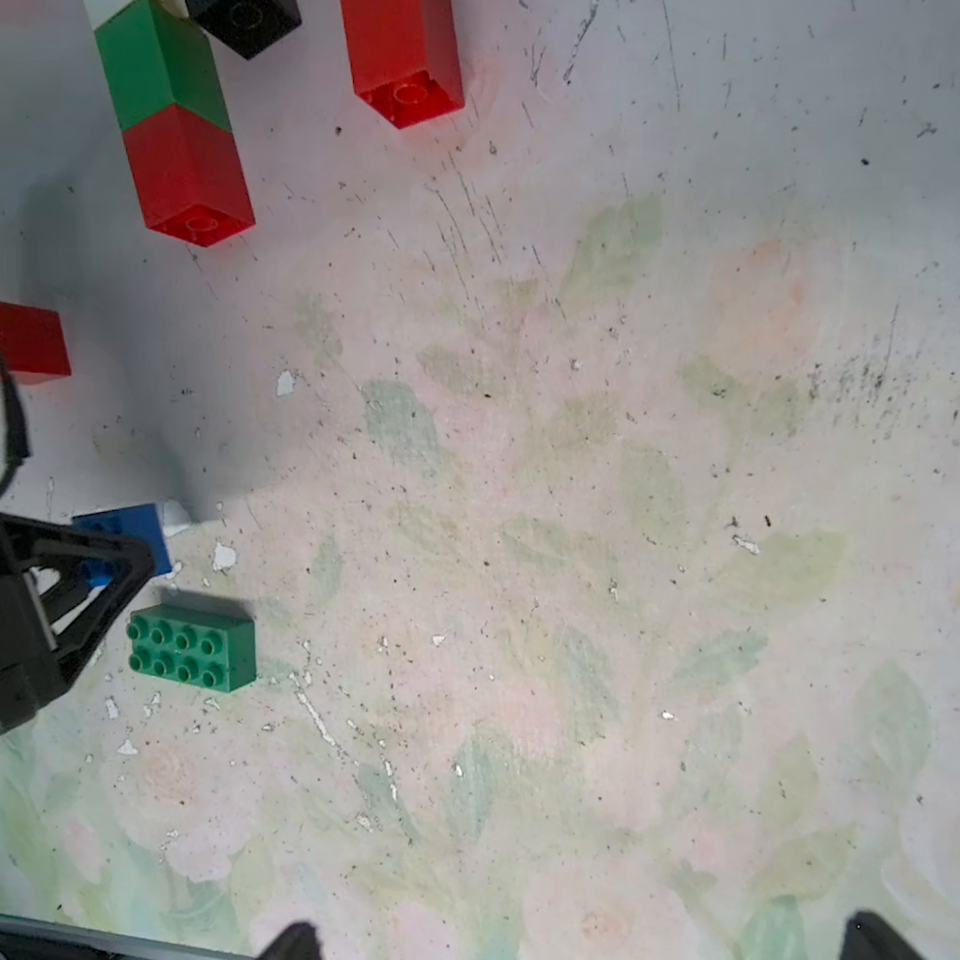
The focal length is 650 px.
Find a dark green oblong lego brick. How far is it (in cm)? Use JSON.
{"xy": [153, 48], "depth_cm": 27.5}
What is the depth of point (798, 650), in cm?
27.0
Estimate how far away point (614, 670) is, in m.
0.295
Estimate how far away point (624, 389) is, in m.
0.273
